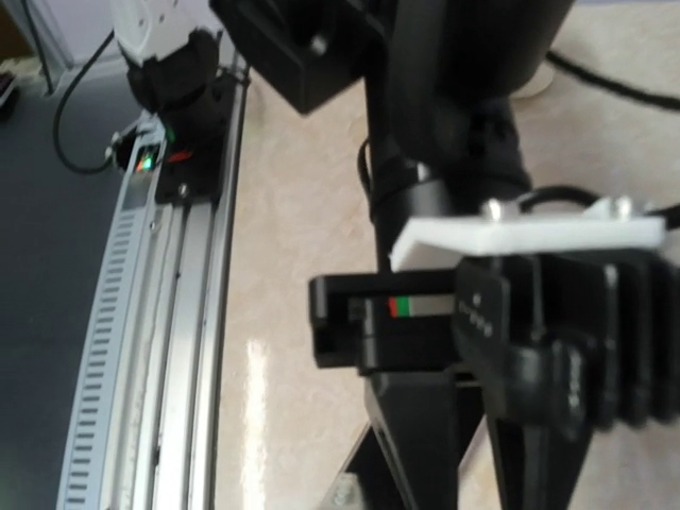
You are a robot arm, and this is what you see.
Q1. Camera-to-surface at column 392, row 168 range? Measure in centimetres. Number only.
A1. 17.9

Q2. How far from the camera would you say the surface at column 465, row 398 is? Measure in centimetres. Number only.
A2. 37.9

Q3. How far do you reckon the surface at column 219, row 232 is from the surface at column 345, row 381? Measure in centimetres. Number only.
A3. 19.7

Q4. Could you estimate how far the surface at column 345, row 381 is from the camera? Measure in centimetres. Number only.
A4. 41.2

Q5. Quick one: depth of the surface at column 164, row 26? Measure in centimetres. Number only.
A5. 42.5

Q6. Need to know the nearer one: the surface at column 219, row 232 or the surface at column 154, row 33.
A6. surface at column 154, row 33

Q7. From where this photo was taken, how far away is the surface at column 301, row 224? Measure in centimetres. Number only.
A7. 50.3

Q8. How far does the surface at column 392, row 168 sit from the surface at column 154, row 33? Measure in centimetres. Number only.
A8. 33.5

